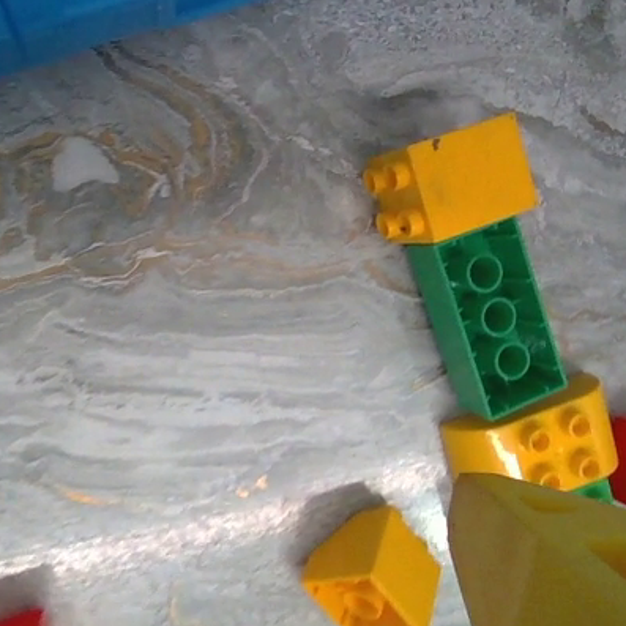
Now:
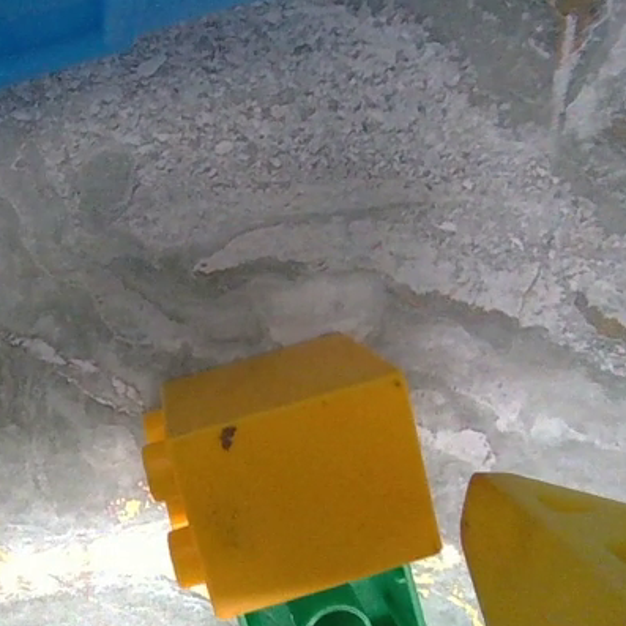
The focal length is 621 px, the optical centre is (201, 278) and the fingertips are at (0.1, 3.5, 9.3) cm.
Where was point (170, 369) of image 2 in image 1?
[370, 152]
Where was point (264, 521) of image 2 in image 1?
[454, 187]
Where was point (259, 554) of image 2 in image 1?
[453, 205]
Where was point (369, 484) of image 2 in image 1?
[501, 169]
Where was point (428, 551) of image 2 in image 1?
[529, 204]
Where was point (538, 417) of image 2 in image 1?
[567, 178]
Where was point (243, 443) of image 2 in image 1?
[443, 148]
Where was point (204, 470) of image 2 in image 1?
[425, 161]
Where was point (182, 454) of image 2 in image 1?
[415, 155]
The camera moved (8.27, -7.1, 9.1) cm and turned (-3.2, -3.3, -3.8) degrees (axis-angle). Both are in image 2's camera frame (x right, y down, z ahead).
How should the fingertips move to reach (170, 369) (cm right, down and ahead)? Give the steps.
Same point in image 1: (370, 152)
Lens distortion: small
Without the rotation = (370, 152) rotated by (3.2, 3.3, 3.8) degrees = (421, 126)
Shift in x = 421 - 170 = 251 px
Pixels from centre = 421 - 201 = 220 px
Depth = (focal length × move right - pixels from centre × move ahead) / shift = (621 × 8.27 - 220 × 9.1) / 251 = (5135.67 - 2002) / 251 = 3133.67 / 251 = 12.5 cm
Right of the camera = (x - centre x) × depth / focal length = (170 - 201) × 12.5 / 621 = -0.6 cm
Down from the camera = (y - centre y) × depth / focal length = (369 - 278) × 12.5 / 621 = 1.8 cm
From the fingertips = (right, down, depth) - fingertips = (-0.6, 1.8, 12.5) - (0.1, 3.5, 9.3) = (-0.7, -1.7, 3.2) cm
If I closed now, would that point be between the fingertips? no
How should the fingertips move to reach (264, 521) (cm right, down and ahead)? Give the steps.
Same point in image 1: (454, 187)
Lens distortion: small
Without the rotation = (454, 187) rotated by (3.2, 3.3, 3.8) degrees = (506, 167)
Shift in y = 167 - 521 = -354 px
Pixels from centre = 167 - 278 = -111 px
Depth = (focal length × move down - pixels from centre × move ahead) / shift = (621 × (-7.1) - (-111) × 9.1) / (-354) = (-4409.1 - (-1010.1)) / (-354) = -3399 / (-354) = 9.6 cm
Right of the camera = (x - centre x) × depth / focal length = (264 - 201) × 9.6 / 621 = 1.0 cm
Down from the camera = (y - centre y) × depth / focal length = (521 - 278) × 9.6 / 621 = 3.8 cm
From the fingertips = (right, down, depth) - fingertips = (1.0, 3.8, 9.6) - (0.1, 3.5, 9.3) = (0.9, 0.3, 0.3) cm
If I closed now, would that point be between the fingertips? yes
